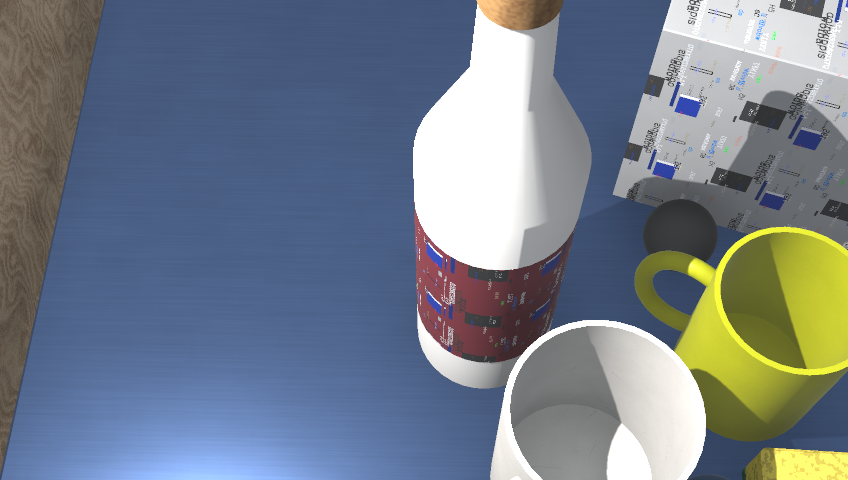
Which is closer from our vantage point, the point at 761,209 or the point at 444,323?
the point at 444,323

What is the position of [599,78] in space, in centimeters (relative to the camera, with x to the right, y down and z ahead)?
(11.7, -10.8, 69.0)

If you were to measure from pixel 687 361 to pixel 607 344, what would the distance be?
7.9 centimetres

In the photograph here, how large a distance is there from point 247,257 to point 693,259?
264mm

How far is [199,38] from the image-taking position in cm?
70.7

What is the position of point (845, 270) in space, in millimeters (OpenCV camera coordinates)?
(211, 15, 518)

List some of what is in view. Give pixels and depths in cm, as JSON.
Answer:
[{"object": "ball", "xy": [681, 229], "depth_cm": 58.8}]

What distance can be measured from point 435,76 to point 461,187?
289mm

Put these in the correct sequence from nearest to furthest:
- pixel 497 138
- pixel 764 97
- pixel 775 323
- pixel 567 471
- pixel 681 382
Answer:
pixel 497 138 < pixel 681 382 < pixel 764 97 < pixel 567 471 < pixel 775 323

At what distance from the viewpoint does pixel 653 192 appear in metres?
0.629

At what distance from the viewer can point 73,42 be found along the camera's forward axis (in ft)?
2.335

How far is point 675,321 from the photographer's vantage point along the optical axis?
576 millimetres

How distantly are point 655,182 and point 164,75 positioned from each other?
33.0cm

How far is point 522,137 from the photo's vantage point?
396 mm

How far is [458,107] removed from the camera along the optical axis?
403 millimetres

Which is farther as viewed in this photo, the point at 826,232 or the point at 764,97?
the point at 826,232

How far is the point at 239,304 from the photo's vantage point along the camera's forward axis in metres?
0.613

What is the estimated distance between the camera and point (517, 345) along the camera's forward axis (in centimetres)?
53.8
